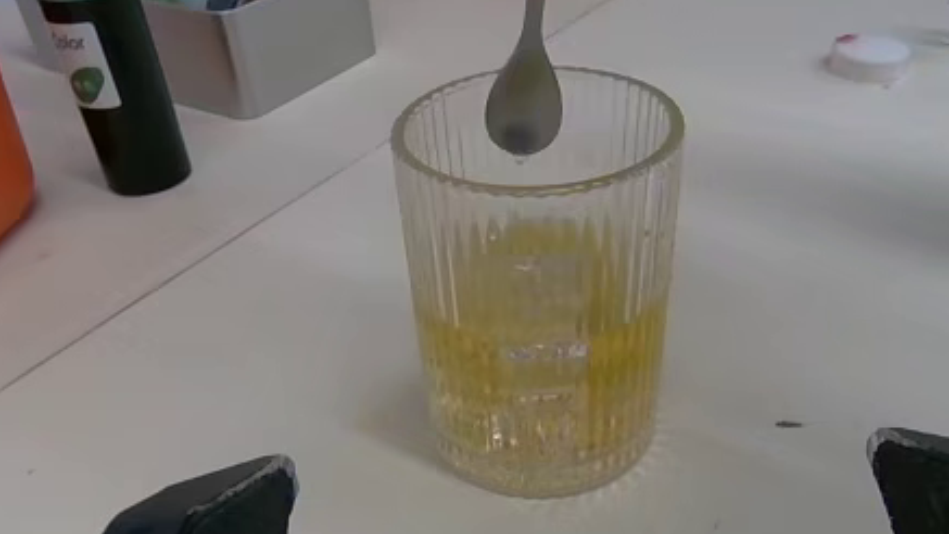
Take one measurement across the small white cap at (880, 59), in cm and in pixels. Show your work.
Physical span ≈ 3.7 cm
Endpoints: (831, 54), (909, 63)
Span in pixels = √((909 - 831)² + (63 - 54)²) = 79 px
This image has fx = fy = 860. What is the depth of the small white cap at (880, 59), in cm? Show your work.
Distance = focal length × physical span / span in pixels = 860 × 3.7 / 79 = 40.3 cm
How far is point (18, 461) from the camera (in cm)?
26.3
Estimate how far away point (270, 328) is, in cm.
30.4
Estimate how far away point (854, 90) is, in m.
0.420
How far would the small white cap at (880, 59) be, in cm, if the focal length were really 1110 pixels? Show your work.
Distance = focal length × physical span / span in pixels = 1110 × 3.7 / 79 = 52.0 cm
